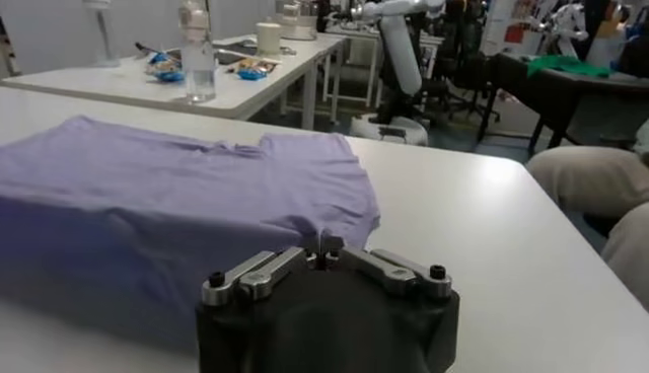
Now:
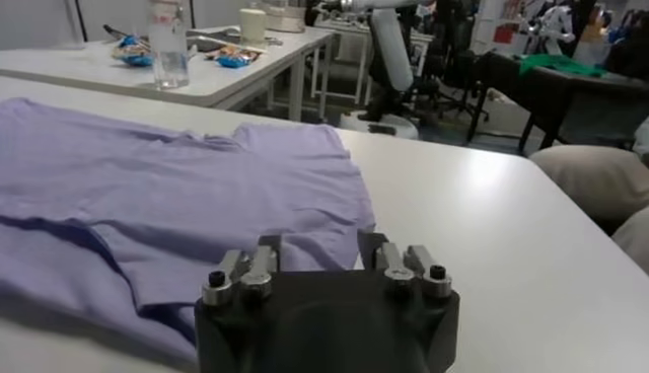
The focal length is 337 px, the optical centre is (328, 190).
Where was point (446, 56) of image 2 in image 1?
[456, 58]
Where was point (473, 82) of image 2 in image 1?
[483, 83]
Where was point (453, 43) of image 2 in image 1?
[463, 44]
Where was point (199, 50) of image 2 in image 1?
[220, 63]
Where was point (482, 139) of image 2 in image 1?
[492, 140]
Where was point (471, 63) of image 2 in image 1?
[480, 64]
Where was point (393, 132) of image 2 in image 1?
[403, 134]
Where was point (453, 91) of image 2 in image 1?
[464, 92]
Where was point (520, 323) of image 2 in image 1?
[487, 290]
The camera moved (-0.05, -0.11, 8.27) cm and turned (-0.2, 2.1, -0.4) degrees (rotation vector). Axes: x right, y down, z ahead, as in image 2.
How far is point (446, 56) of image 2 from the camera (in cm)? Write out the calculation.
Same point in image 1: (456, 58)
Lens distortion: small
With the camera's turn undone = (456, 58) rotated by (0.2, -2.1, 0.4) degrees = (443, 59)
Parallax in x = 443 - 446 = -3 px, too small to triangulate
Estimated depth ≈ 352.5 cm
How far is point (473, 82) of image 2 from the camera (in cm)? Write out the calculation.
Same point in image 1: (483, 83)
Lens distortion: small
With the camera's turn undone = (483, 83) rotated by (0.2, -2.1, 0.4) degrees = (469, 84)
Parallax in x = 469 - 473 = -4 px, too small to triangulate
Estimated depth ≈ 346.4 cm
